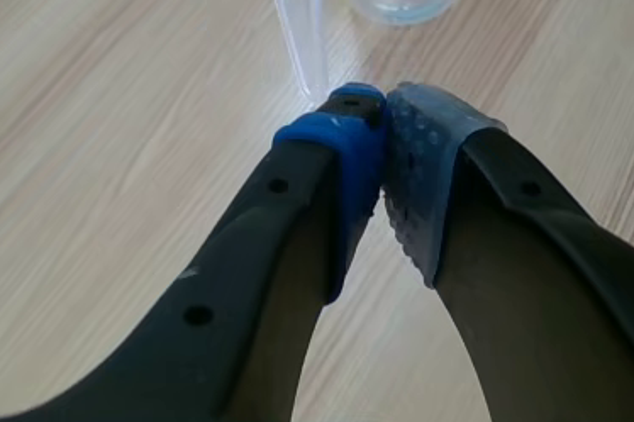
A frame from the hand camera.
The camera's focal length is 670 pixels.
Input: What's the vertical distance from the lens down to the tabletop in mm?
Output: Around 286 mm
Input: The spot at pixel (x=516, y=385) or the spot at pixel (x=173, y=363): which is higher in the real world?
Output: The spot at pixel (x=173, y=363)
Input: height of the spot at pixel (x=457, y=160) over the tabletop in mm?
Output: Around 210 mm
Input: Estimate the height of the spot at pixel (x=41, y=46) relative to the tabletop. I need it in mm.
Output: Around 0 mm
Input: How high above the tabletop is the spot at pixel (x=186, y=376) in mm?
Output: Around 235 mm
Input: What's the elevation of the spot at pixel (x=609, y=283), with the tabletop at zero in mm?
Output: Around 223 mm
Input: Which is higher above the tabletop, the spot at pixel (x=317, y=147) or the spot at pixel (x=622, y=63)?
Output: The spot at pixel (x=317, y=147)
